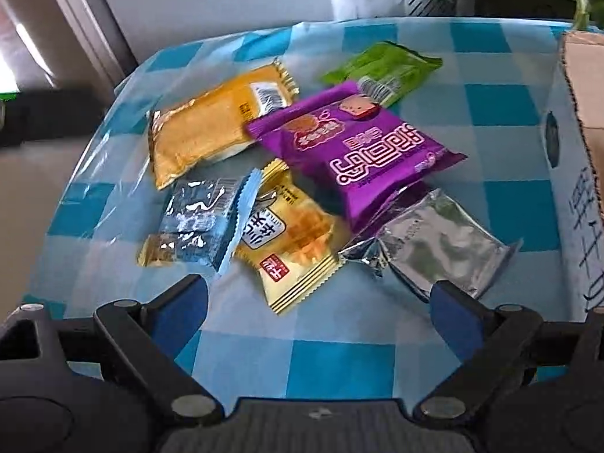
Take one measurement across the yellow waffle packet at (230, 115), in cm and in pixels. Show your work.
True size: about 12.2 cm
Edge pixels: (149, 154), (296, 84)
Size in pixels = sqrt((296 - 149)^2 + (154 - 84)^2) = 163 px
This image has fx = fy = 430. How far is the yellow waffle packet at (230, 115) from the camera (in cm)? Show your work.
Depth = focal length * true size / size in pixels = 430 * 12.2 / 163 = 32.2 cm
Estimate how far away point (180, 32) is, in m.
0.64
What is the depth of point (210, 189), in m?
0.27
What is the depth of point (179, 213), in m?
0.27
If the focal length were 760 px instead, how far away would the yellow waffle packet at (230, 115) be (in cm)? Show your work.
Depth = focal length * true size / size in pixels = 760 * 12.2 / 163 = 56.9 cm
